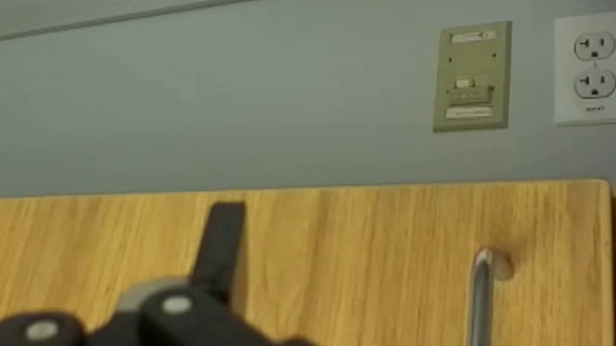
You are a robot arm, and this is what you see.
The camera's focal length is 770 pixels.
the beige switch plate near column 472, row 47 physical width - 0.067 m
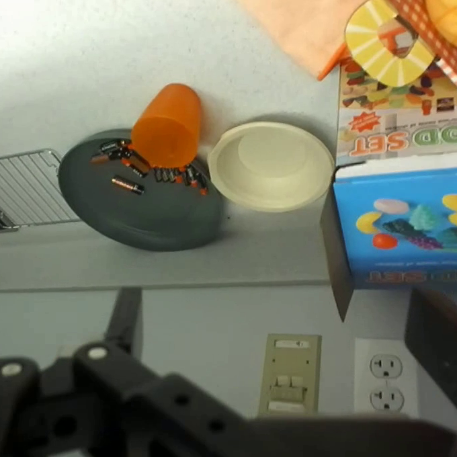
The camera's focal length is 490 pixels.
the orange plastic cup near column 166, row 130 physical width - 0.072 m
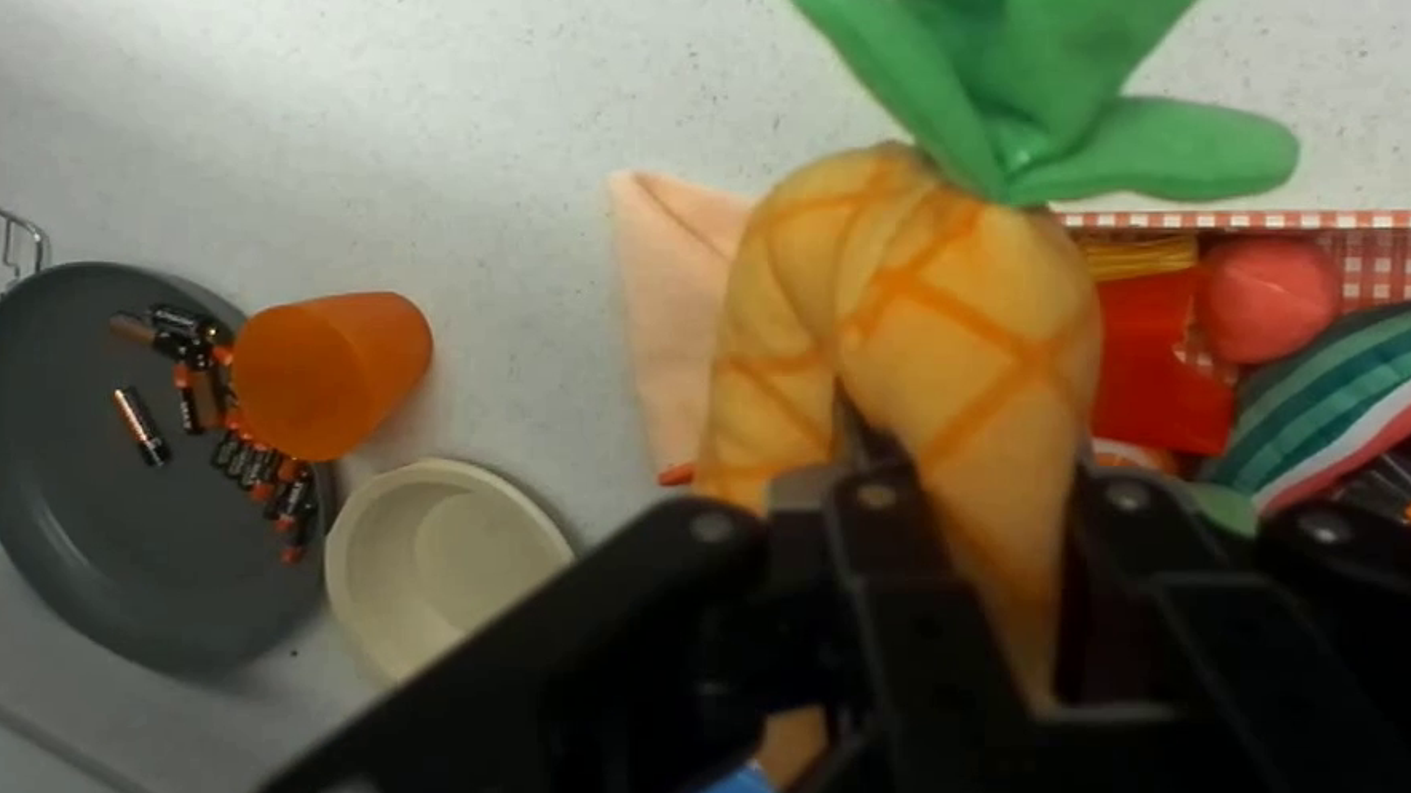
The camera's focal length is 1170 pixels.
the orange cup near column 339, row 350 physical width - 0.097 m
